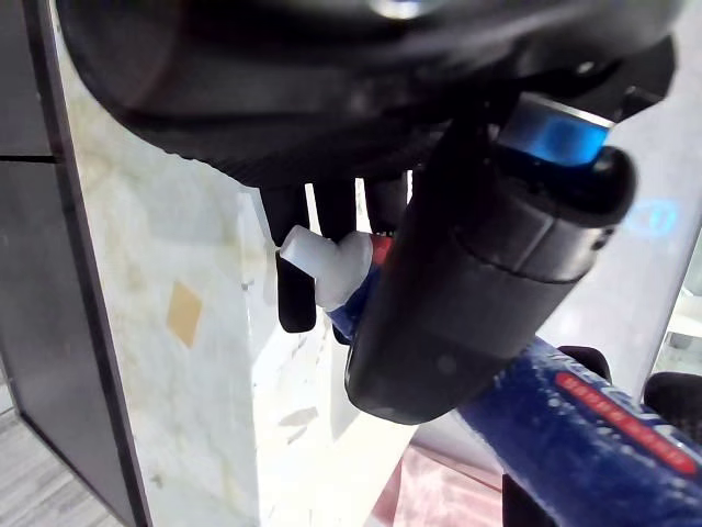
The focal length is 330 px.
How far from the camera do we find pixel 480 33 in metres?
0.041

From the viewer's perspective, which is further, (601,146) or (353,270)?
(353,270)

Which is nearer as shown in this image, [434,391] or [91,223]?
[434,391]

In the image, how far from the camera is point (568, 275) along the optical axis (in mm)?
53

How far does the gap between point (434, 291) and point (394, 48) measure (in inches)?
1.46

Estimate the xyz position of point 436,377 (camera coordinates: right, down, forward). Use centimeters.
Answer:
(1.4, 2.1, 6.9)

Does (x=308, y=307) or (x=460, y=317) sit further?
(x=308, y=307)

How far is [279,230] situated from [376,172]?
0.059 metres

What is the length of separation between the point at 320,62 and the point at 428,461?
84.4 centimetres

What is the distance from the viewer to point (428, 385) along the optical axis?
0.233 ft

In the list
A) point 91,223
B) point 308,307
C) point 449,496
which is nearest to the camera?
point 308,307

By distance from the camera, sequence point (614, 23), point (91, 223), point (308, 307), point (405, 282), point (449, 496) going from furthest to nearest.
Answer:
1. point (449, 496)
2. point (91, 223)
3. point (308, 307)
4. point (405, 282)
5. point (614, 23)

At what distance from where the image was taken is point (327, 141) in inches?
2.53

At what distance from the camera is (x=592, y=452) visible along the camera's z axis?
0.212 feet

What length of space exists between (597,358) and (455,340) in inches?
4.60

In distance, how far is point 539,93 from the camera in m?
0.048

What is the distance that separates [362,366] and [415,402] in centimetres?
1.4

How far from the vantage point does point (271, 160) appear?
71 mm

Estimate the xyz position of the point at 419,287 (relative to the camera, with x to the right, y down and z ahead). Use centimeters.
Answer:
(0.9, 0.2, 6.1)

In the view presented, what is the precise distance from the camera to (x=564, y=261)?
0.051m

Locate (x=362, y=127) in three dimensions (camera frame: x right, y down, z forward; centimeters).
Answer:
(-0.1, -2.7, 6.1)

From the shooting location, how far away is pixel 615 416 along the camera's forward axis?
0.068m

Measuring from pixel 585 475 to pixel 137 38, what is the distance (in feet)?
0.334
